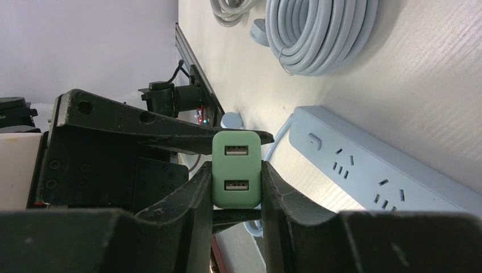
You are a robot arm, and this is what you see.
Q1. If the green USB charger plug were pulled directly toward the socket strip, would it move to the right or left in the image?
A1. right

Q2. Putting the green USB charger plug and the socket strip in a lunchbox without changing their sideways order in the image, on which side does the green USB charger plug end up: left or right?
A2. left

